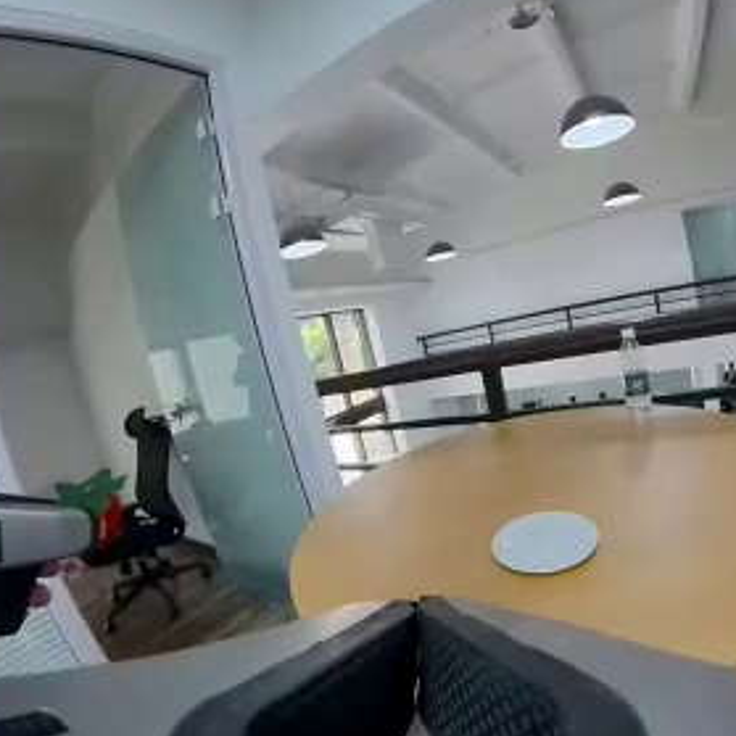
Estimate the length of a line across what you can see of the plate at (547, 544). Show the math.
Physical span ~ 15.6 cm
Edge pixels: (491, 543), (597, 543)
Span in the image = 597 - 491 = 106 px
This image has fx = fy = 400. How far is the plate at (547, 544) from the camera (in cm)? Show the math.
Depth = focal length * physical span / span in the image = 400 * 15.6 / 106 = 58.9 cm
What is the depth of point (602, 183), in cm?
551.8
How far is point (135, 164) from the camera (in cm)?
162.5
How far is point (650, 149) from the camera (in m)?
5.018
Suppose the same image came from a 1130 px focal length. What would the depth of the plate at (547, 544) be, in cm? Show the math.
Depth = focal length * physical span / span in the image = 1130 * 15.6 / 106 = 166.3 cm
